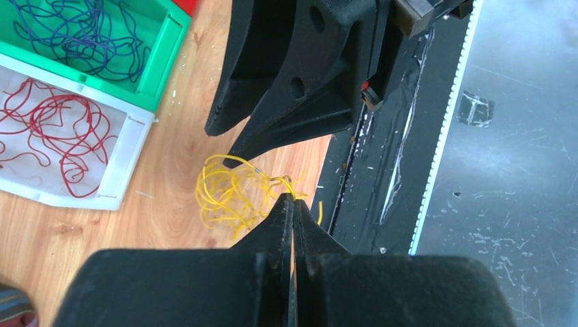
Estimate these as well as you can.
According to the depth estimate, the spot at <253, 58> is 14 cm from the camera.
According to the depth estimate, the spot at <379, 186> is 42 cm from the camera.
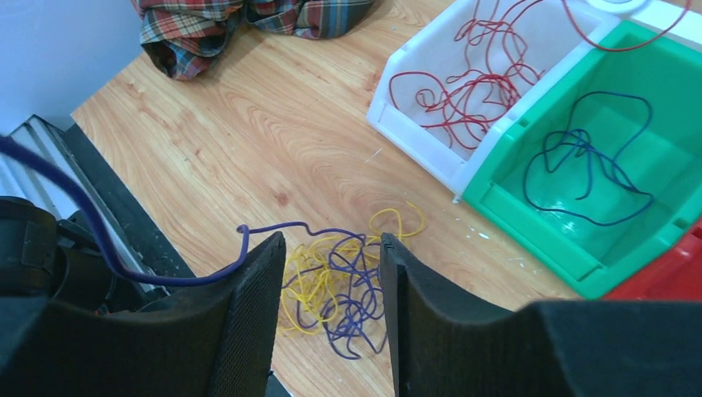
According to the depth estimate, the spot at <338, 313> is 31 cm from the camera.
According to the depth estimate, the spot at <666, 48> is 26 cm from the camera.
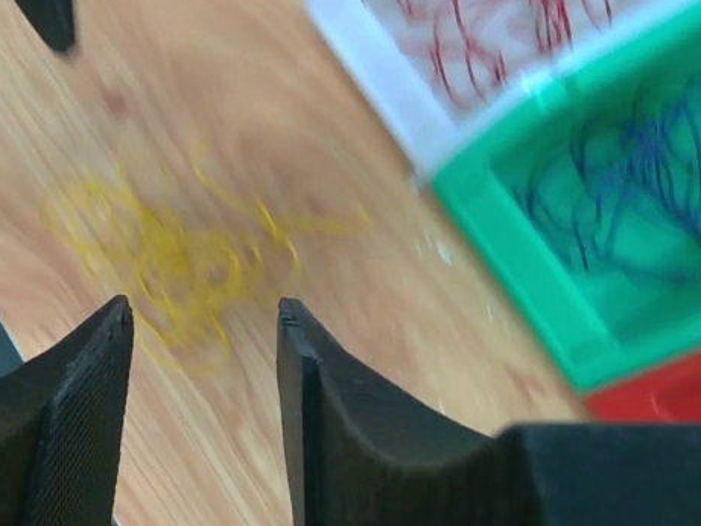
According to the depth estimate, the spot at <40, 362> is 10 cm from the camera.
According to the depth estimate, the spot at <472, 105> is 37 cm from the camera.
